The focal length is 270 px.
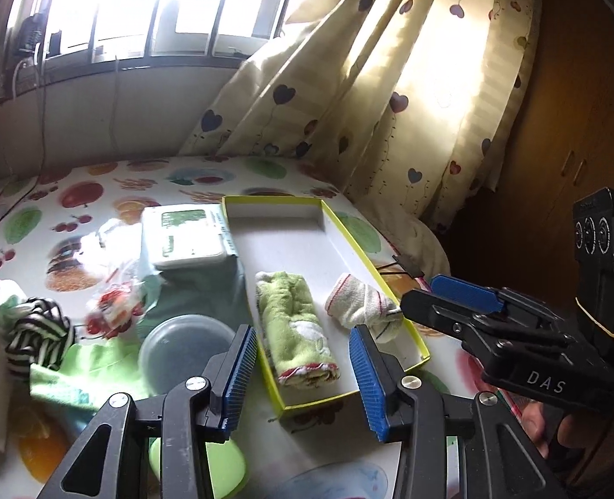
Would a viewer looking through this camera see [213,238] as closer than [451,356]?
Yes

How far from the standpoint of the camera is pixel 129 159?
449 mm

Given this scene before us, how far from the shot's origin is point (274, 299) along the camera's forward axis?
22.5cm

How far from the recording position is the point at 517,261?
2.390 feet

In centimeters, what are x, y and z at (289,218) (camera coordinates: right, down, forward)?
(-2.6, -4.6, 39.9)

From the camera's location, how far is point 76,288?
0.21 metres

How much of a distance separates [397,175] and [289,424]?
0.78 metres

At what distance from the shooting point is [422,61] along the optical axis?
0.56 metres

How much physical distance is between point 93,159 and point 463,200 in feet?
3.67

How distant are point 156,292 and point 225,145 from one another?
1.462 feet

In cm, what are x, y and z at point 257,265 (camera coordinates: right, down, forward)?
(-5.7, 1.8, 30.4)

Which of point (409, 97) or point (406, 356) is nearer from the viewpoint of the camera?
point (406, 356)

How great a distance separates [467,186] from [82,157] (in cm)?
113.6

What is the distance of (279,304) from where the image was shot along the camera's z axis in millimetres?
221

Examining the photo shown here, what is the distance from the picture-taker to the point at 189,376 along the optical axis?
0.447 ft

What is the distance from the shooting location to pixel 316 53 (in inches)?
16.19

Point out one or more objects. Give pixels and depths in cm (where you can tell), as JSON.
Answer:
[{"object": "barred window", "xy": [149, 11]}, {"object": "clear round lid", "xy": [184, 350]}, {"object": "shallow yellow-edged box", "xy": [284, 250], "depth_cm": 33.8}, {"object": "table", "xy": [98, 181], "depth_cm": 36.7}, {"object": "wooden cupboard", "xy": [584, 124]}, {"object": "rolled white sock", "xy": [358, 302], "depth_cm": 24.3}]

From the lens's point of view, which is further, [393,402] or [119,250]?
[119,250]
